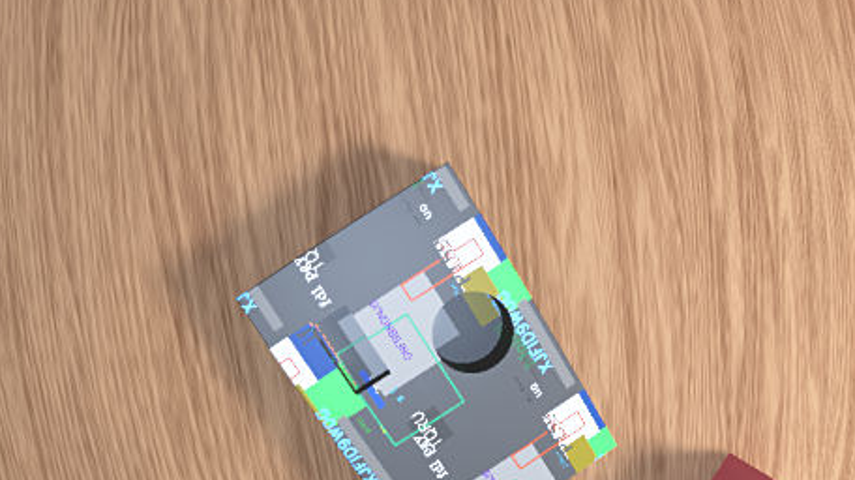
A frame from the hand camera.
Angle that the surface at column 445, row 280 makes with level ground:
0 deg
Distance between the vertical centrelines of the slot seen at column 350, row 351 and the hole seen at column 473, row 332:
42 millimeters
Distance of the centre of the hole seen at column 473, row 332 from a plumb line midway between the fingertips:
32 millimeters
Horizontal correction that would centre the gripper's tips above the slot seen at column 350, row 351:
35 millimeters
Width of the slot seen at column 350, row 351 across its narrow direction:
14 millimeters
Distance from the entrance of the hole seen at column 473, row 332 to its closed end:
17 millimeters
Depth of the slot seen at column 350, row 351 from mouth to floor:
8 millimeters
